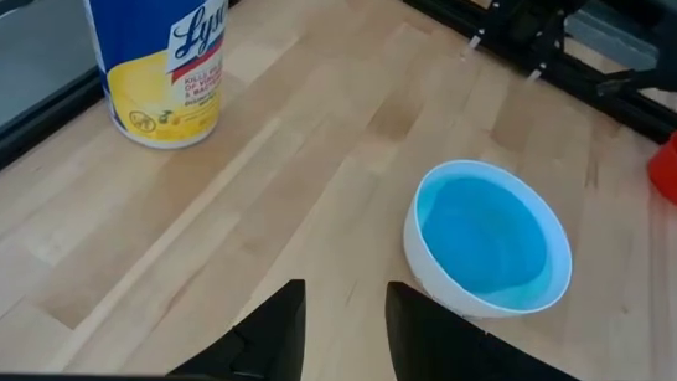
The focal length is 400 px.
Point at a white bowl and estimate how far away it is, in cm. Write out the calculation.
Position in the image: (528, 291)
Opposite edges: (404, 238), (567, 238)
Apparent span = 567 − 404 = 163 px
Actual span ≈ 15.3 cm
Depth = focal length × actual span ÷ apparent span = 400 × 15.3 ÷ 163 = 37.5 cm
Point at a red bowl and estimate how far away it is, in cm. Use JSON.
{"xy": [673, 165], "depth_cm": 54.2}
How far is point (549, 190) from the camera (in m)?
0.500
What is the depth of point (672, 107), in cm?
68.5
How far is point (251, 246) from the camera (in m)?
0.360
